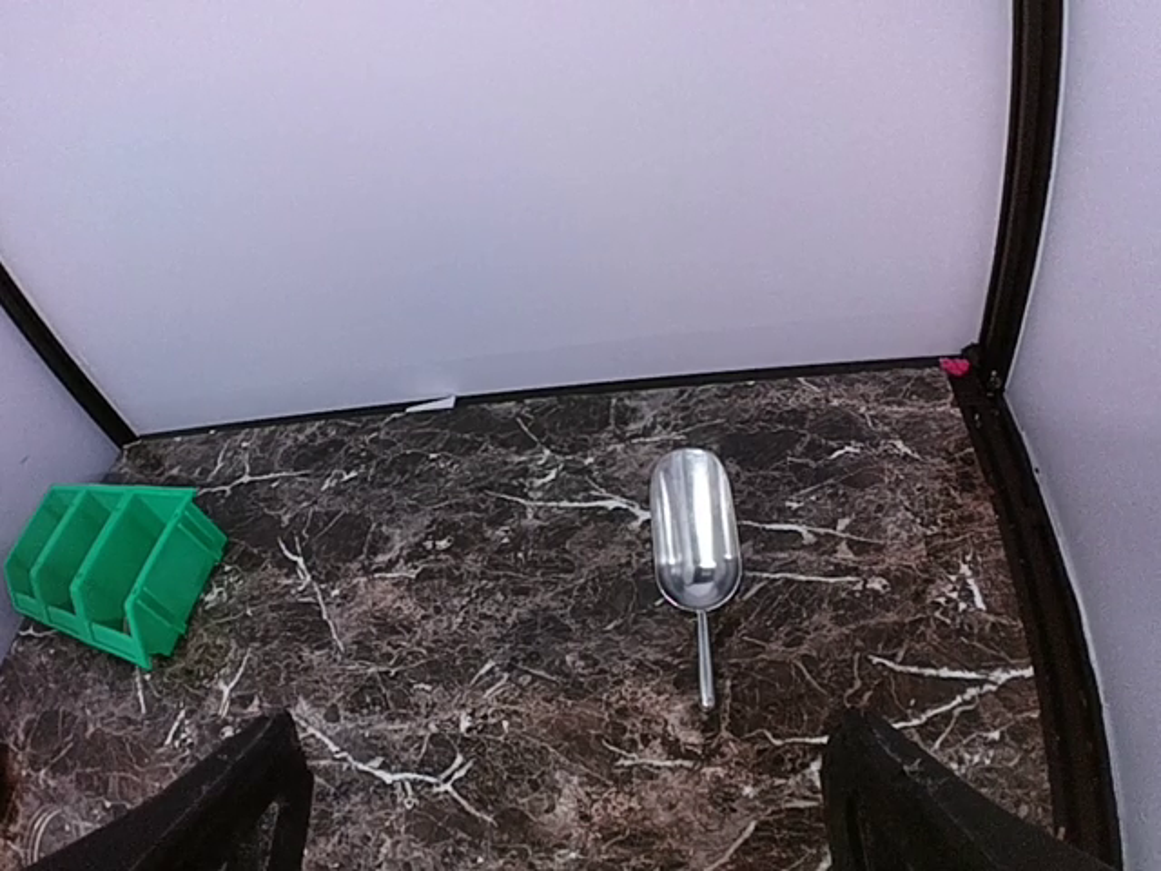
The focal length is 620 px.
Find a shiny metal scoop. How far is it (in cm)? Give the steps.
Pixel: (692, 503)
Edges: (659, 584), (740, 573)
Size in pixels = sqrt((740 - 659)^2 + (584 - 573)^2) = 82 px
Actual size: about 5.4 cm
Distance = focal length * actual size / size in pixels = 620 * 5.4 / 82 = 40.8 cm
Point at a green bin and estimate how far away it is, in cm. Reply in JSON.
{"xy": [111, 563], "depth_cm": 53.7}
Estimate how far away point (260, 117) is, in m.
0.461
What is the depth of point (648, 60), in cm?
39.3
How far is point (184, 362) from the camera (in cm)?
71.7
